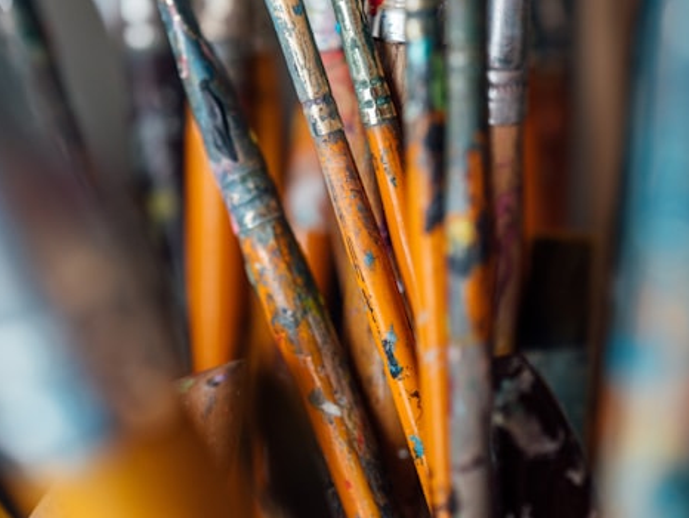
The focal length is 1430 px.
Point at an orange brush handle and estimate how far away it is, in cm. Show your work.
Location: (212, 267)
Edges: (191, 122), (221, 364)
Size in pixels = √((221 - 191)² + (364 - 122)²) = 244 px
Actual size ≈ 7.6 cm
Distance from the camera = focal length × actual size / size in pixels = 1430 × 7.6 / 244 = 44.5 cm
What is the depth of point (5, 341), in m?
0.30
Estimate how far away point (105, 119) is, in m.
0.58
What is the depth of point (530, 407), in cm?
37.7
